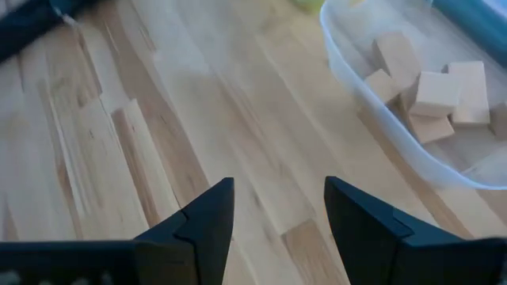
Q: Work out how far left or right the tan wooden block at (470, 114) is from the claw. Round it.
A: right by 18 cm
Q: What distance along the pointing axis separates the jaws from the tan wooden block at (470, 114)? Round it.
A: 13 cm
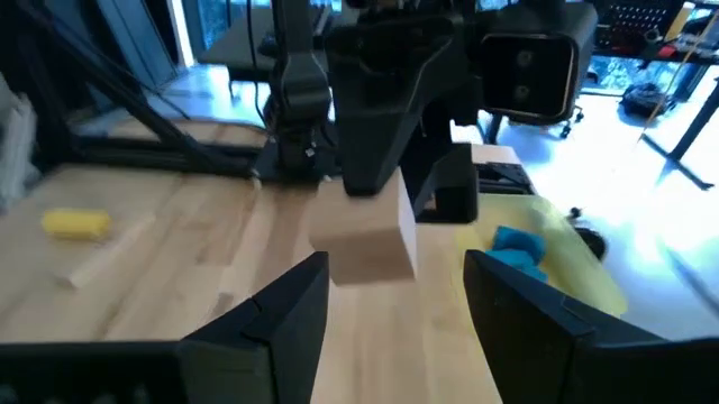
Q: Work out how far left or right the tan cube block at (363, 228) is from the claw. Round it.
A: left by 1 cm
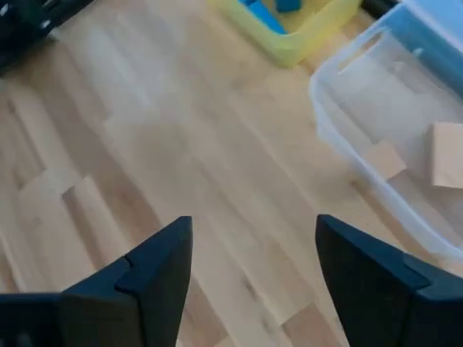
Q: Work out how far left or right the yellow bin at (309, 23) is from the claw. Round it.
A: right by 7 cm
